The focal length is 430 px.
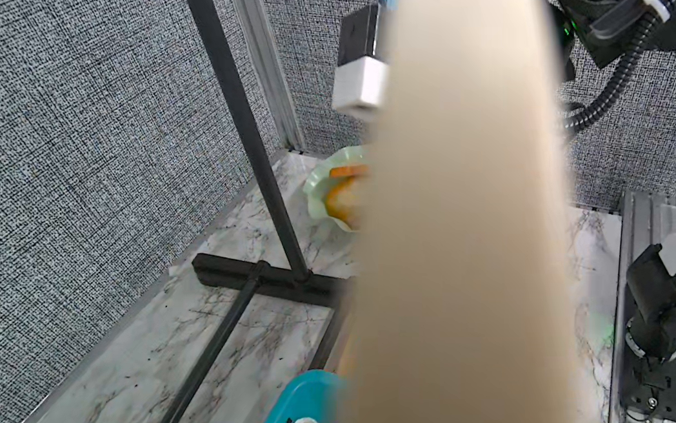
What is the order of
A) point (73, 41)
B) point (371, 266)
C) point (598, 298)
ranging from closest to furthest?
point (371, 266), point (598, 298), point (73, 41)

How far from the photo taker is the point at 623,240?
62.8 centimetres

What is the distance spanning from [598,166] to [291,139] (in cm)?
64.4

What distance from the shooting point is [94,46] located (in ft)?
2.22

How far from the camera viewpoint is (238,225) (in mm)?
829

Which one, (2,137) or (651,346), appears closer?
(651,346)

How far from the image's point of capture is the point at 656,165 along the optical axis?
2.163 ft

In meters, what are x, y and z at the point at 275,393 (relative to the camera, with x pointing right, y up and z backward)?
(-0.075, -0.223, -0.582)

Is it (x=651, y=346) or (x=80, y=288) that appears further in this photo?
(x=80, y=288)

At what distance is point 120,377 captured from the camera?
25.52 inches

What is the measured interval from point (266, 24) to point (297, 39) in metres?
0.06

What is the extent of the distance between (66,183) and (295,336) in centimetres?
35.7

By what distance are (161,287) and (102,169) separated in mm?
183

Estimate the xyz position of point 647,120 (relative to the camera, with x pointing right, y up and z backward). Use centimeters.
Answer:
(50.8, 14.3, -62.8)

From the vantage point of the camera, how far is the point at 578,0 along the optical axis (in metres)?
0.24

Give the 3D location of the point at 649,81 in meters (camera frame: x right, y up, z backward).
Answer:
(0.485, 0.192, -0.596)

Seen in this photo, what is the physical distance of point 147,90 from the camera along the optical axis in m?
0.75

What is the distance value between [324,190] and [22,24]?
41.2cm

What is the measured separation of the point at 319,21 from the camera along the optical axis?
2.683 ft

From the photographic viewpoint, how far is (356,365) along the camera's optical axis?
0.06 meters

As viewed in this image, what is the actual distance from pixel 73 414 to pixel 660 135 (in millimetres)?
934

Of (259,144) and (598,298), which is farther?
(598,298)

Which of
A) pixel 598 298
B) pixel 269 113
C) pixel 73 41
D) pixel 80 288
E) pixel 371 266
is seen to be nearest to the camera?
pixel 371 266
